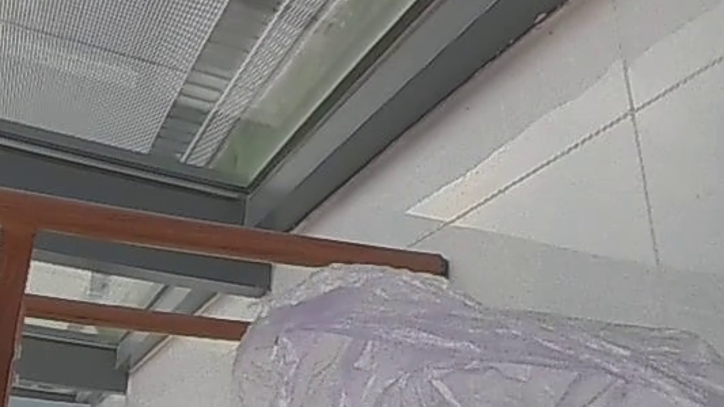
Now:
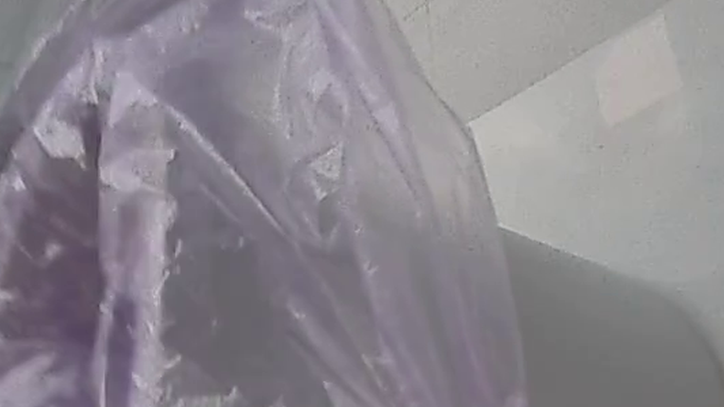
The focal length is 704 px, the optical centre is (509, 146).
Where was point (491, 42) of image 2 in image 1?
[709, 172]
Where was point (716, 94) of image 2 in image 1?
out of view
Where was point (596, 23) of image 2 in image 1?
out of view
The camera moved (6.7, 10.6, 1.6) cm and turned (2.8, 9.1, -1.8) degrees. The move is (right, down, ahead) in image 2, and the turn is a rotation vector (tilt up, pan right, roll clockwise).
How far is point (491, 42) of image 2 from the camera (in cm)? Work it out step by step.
Match in image 1: (709, 172)
Lens distortion: small
With the camera's turn undone = (709, 172) rotated by (-2.8, -9.1, 1.8) degrees = (591, 210)
Parallax in y = 210 - 42 = 168 px
Pixels from centre = 210 - 146 = 64 px
Depth = (focal length × move down - pixels from centre × move ahead) / parallax = (704 × 10.6 - 64 × 1.6) / 168 = (7462.4 - 102.4) / 168 = 7360 / 168 = 43.8 cm
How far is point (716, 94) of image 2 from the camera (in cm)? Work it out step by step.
Match in image 1: out of view, so can't triangulate
Estimated depth ≈ 31.1 cm
